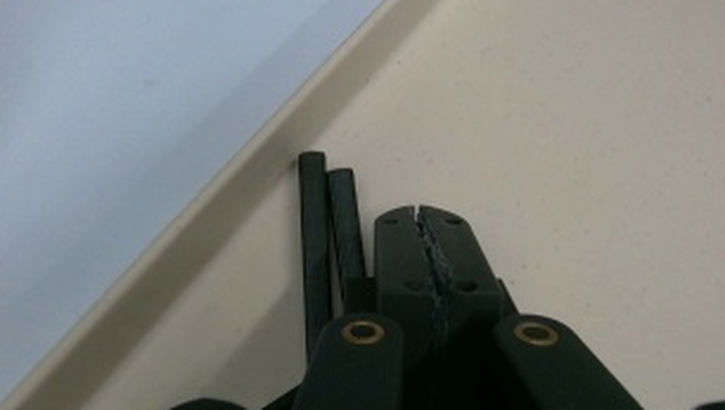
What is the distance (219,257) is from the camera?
4.50 inches

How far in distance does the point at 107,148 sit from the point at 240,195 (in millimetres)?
39

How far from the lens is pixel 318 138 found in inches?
5.08

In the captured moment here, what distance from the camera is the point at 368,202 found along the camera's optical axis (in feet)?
0.41

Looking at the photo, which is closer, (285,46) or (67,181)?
(67,181)

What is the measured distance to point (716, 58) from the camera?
0.15 meters

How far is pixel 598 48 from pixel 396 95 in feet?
0.21

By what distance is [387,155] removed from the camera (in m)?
0.13

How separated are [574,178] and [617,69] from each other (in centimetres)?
4.2

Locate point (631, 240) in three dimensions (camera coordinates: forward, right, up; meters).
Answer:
(0.126, 0.067, -0.009)

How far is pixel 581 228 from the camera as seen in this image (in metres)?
0.13

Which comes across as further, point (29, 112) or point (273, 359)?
point (29, 112)

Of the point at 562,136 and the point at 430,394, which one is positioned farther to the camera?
the point at 562,136

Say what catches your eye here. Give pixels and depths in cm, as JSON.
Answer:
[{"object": "beige tray", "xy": [702, 112], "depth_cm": 14.6}]

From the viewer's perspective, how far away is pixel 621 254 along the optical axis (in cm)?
12.4

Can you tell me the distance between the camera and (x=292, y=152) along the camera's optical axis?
124 mm

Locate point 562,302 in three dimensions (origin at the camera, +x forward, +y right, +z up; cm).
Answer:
(11.8, 4.7, -2.3)
